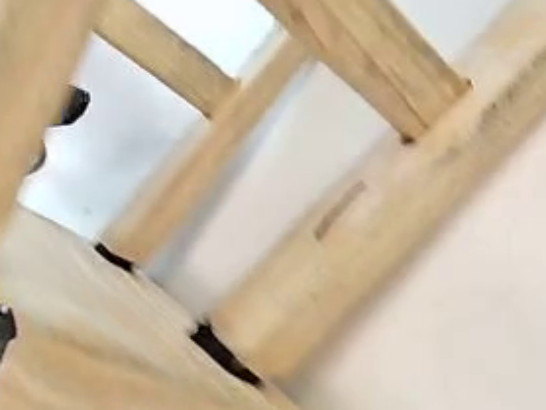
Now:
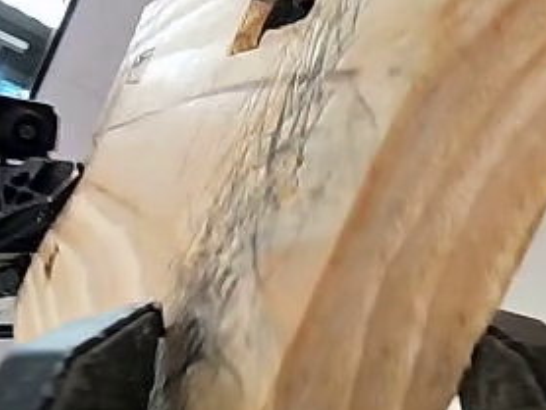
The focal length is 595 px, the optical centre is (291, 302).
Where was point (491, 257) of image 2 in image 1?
moved
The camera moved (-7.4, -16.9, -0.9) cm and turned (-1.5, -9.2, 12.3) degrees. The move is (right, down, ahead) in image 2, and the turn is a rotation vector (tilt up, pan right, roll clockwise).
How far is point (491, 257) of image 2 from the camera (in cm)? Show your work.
In image 1: it moved, so can't triangulate
Depth by eye ≈ 7.8 cm
